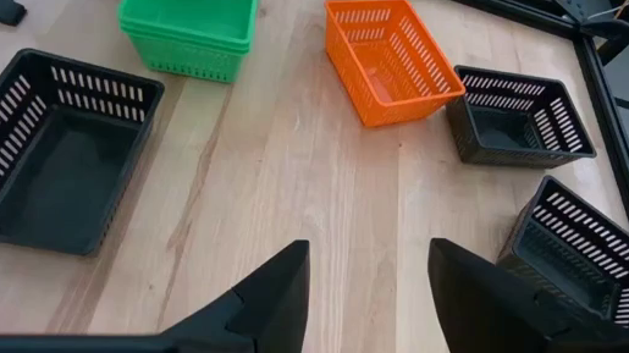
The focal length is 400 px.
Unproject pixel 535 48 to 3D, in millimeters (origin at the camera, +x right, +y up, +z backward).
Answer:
(332, 193, -583)

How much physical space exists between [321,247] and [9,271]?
0.771 feet

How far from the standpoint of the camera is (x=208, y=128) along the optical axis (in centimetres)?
38.7

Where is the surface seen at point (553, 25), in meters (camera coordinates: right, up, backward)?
(0.374, 0.237, -0.605)

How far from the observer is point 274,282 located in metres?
0.077

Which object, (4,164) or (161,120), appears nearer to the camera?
(4,164)

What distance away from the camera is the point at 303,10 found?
1.664ft

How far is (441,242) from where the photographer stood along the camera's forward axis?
102mm

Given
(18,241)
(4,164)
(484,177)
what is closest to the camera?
(18,241)

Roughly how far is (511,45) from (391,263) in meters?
0.408

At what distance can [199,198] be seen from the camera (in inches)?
13.74

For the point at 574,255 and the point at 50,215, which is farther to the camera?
the point at 574,255

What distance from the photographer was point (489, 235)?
397 mm

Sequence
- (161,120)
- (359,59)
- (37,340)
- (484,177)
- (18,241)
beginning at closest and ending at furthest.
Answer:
(37,340) → (18,241) → (161,120) → (484,177) → (359,59)

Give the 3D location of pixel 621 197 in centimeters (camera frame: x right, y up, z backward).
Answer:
(37.5, -2.5, -46.4)

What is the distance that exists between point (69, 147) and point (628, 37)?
770 mm

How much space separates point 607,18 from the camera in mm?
597

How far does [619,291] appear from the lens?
1.280ft

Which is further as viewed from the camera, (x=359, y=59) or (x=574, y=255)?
(x=359, y=59)

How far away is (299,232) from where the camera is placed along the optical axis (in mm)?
353

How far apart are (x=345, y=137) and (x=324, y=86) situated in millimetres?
71

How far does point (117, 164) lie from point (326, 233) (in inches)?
7.54

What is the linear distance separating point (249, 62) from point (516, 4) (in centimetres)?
43.8
